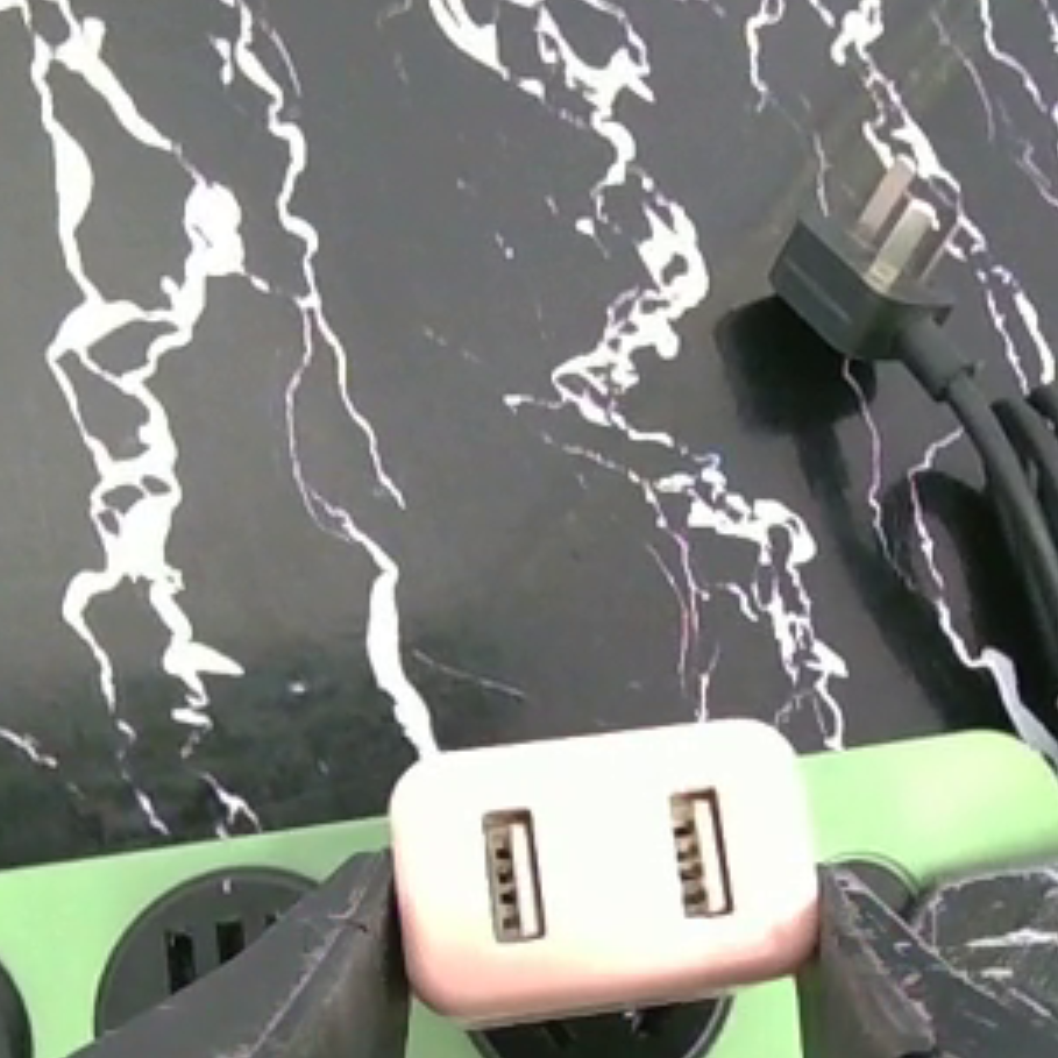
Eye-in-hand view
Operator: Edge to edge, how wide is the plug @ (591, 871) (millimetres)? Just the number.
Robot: 26
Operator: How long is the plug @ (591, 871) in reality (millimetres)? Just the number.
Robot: 40
